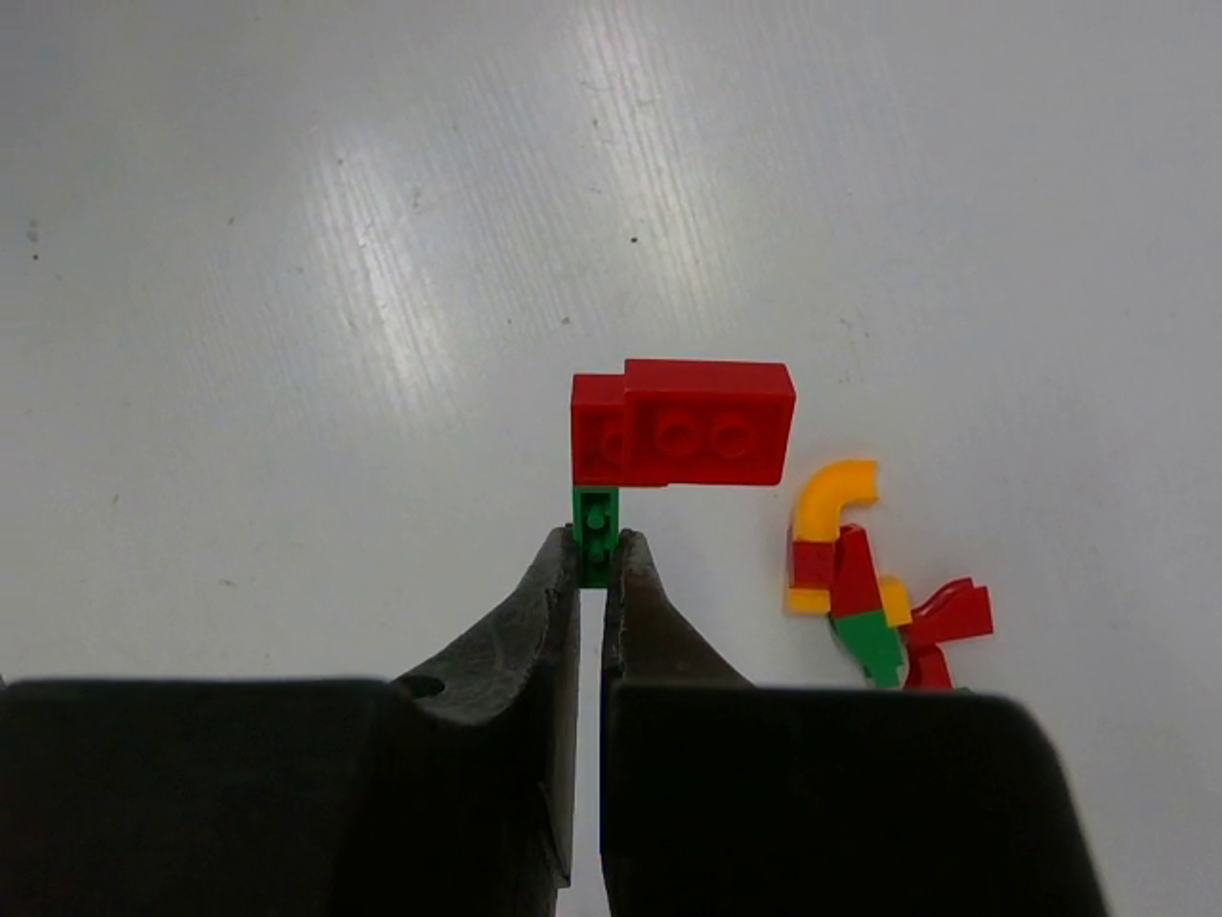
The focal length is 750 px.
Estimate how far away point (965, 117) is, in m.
0.287
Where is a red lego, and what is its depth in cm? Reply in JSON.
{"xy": [854, 587], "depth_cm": 28.7}
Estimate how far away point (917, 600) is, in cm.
30.2
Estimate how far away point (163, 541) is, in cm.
31.1
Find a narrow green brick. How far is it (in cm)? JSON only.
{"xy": [867, 639], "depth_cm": 28.8}
